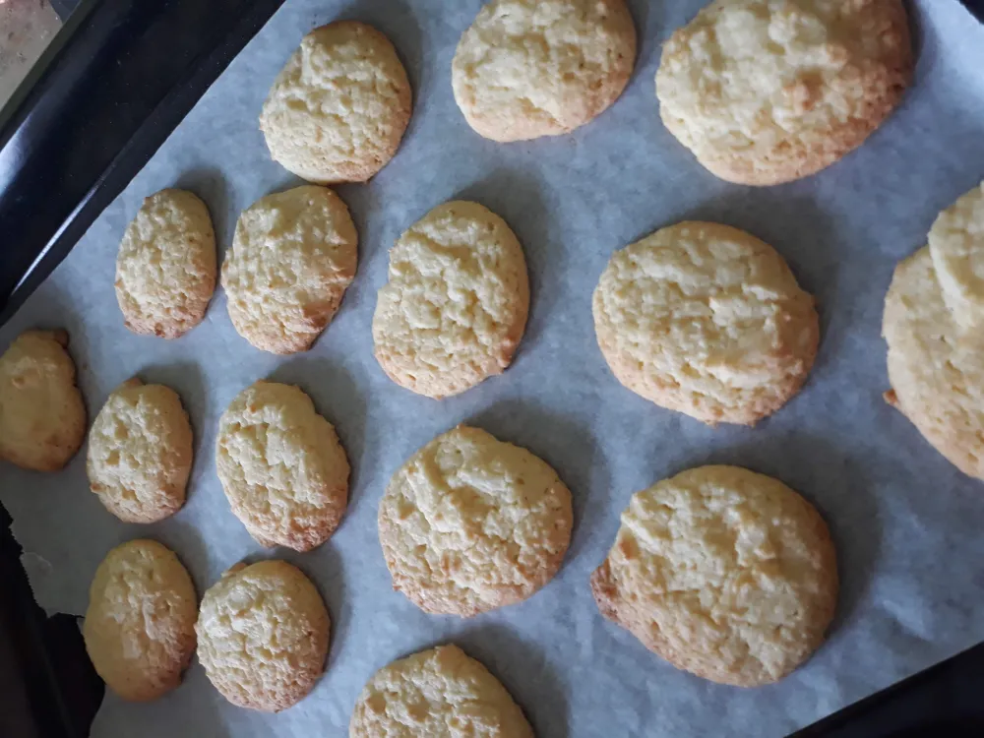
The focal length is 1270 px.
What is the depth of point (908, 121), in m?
0.33
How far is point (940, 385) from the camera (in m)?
0.32
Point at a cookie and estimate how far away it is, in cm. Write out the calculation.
Pixel: (721, 575)
Edges: (615, 543), (835, 606)
Size in pixels = √((835 - 615)² + (606 - 543)²) = 229 px
Actual size ≈ 6.2 cm
Depth = focal length × actual size / size in pixels = 1270 × 6.2 / 229 = 34.4 cm
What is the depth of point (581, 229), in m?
0.38
